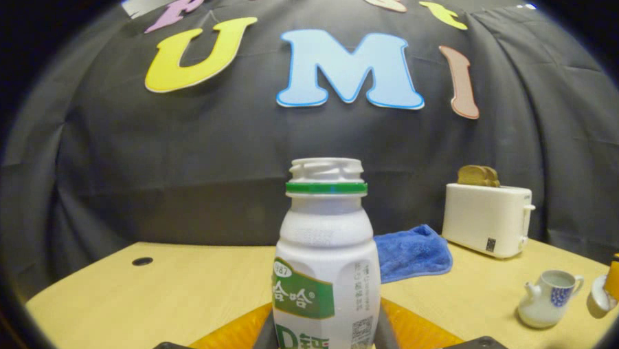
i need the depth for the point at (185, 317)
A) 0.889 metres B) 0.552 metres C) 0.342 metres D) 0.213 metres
D)
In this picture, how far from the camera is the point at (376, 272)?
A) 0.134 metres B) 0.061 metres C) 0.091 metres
C)
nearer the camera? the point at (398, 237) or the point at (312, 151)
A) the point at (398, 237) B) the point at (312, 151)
A)
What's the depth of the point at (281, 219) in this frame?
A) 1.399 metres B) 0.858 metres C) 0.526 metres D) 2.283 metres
C)
